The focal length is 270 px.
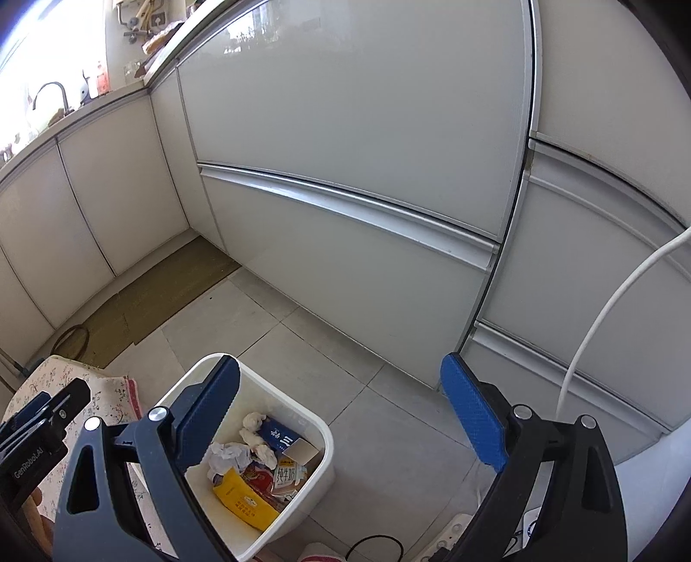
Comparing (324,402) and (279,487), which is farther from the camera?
(324,402)

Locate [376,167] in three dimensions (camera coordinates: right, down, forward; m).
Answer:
(0.041, -0.131, 0.275)

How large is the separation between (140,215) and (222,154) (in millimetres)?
629

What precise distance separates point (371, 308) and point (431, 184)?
245mm

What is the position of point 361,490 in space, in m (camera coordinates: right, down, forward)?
(0.041, 0.389, 0.396)

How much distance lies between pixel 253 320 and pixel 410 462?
55.0 centimetres

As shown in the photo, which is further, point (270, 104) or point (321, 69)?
point (270, 104)

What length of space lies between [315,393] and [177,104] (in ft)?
2.728

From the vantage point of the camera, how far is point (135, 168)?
2.328 feet

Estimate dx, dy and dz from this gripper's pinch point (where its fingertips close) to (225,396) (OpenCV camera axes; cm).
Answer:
(-4.6, 0.7, -3.8)

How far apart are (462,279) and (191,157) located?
74.7 centimetres

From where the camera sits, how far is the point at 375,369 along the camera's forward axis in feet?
1.937

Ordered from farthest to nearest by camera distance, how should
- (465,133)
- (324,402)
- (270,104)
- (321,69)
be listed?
1. (324,402)
2. (270,104)
3. (321,69)
4. (465,133)

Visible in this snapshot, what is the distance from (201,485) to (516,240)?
584mm

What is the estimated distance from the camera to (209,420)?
77 millimetres

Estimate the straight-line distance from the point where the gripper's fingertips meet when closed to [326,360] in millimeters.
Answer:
513

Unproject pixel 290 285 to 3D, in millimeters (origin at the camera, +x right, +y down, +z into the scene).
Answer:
(-114, -1, 609)

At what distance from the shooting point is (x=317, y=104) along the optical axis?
0.880 feet

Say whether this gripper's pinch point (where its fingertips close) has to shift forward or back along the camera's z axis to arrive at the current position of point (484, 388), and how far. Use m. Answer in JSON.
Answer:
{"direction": "back", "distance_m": 0.048}

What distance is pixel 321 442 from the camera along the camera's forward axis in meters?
0.317

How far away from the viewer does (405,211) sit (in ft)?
0.924

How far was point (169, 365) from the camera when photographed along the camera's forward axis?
2.027 feet

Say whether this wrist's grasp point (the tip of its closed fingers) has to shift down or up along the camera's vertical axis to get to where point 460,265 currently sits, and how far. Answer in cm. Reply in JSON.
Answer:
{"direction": "up", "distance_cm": 5.9}

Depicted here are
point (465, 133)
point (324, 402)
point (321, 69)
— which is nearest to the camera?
point (465, 133)

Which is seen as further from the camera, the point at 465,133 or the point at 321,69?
the point at 321,69

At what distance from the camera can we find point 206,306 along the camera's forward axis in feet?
2.564

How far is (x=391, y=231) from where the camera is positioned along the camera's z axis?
0.311 m
